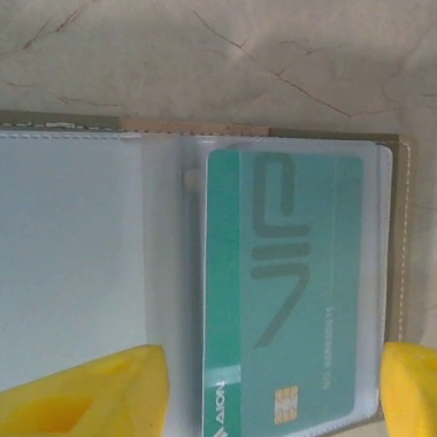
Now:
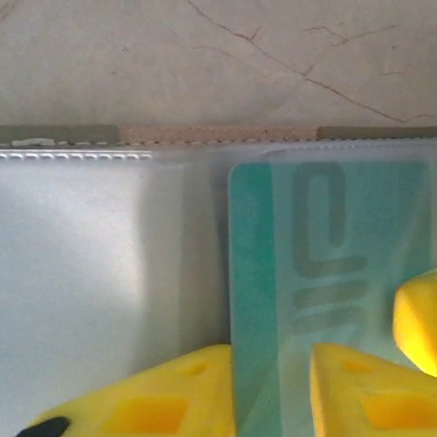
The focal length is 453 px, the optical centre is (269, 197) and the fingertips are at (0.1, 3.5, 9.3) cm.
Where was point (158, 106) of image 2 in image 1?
[172, 89]
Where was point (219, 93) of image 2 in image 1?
[216, 83]
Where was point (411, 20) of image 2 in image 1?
[358, 41]
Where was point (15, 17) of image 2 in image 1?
[81, 20]
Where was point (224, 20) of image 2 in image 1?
[223, 31]
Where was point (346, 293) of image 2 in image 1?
[293, 252]
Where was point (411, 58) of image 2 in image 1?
[358, 69]
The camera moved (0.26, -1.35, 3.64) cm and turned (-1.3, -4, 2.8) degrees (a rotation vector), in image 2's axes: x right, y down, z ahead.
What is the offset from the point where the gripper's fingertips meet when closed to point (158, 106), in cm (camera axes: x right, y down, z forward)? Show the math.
Match in image 1: (172, 89)
Lens distortion: small
Corrected for the turn = (172, 89) rotated by (1.3, 4, -2.8) degrees = (199, 84)
Shift in x = 199 - 158 = 41 px
Pixels from centre = 199 - 269 = -70 px
Depth = (focal length * move right - pixels from centre * move ahead) / shift = (453 * 0.26 - (-70) * 3.64) / 41 = (117.78 - (-254.8)) / 41 = 372.58 / 41 = 9.1 cm
Right of the camera = (x - centre x) * depth / focal length = (158 - 269) * 9.1 / 453 = -2.2 cm
Down from the camera = (y - centre y) * depth / focal length = (106 - 197) * 9.1 / 453 = -1.8 cm
Offset = (right, down, depth) - fingertips = (-2.2, -1.8, 9.1) - (0.1, 3.5, 9.3) = (-2.3, -5.3, -0.2) cm
If I closed now, would that point be between the fingertips? no
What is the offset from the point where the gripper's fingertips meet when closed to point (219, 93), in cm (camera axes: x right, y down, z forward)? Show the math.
Match in image 1: (216, 83)
Lens distortion: small
Corrected for the turn = (216, 83) rotated by (1.3, 4, -2.8) degrees = (242, 75)
Shift in x = 242 - 219 = 23 px
Pixels from centre = 242 - 269 = -27 px
Depth = (focal length * move right - pixels from centre * move ahead) / shift = (453 * 0.26 - (-27) * 3.64) / 23 = (117.78 - (-98.28)) / 23 = 216.06 / 23 = 9.4 cm
Right of the camera = (x - centre x) * depth / focal length = (219 - 269) * 9.4 / 453 = -1.0 cm
Down from the camera = (y - centre y) * depth / focal length = (93 - 197) * 9.4 / 453 = -2.2 cm
Offset = (right, down, depth) - fingertips = (-1.0, -2.2, 9.4) - (0.1, 3.5, 9.3) = (-1.1, -5.7, 0.1) cm
If I closed now, would that point be between the fingertips? no
